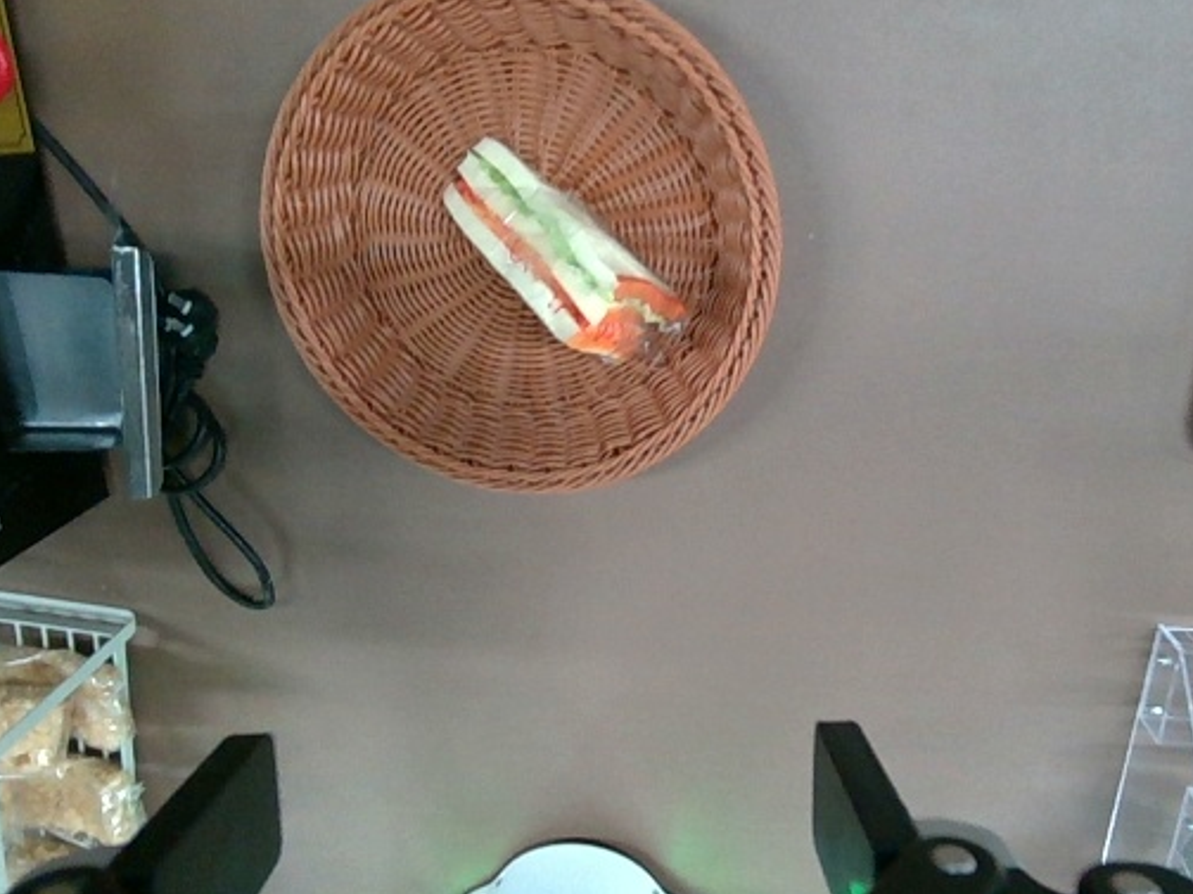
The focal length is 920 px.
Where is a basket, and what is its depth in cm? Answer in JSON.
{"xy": [532, 55], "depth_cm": 51.3}
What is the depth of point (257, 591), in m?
0.661
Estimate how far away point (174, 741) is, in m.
0.710
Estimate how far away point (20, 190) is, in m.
0.544
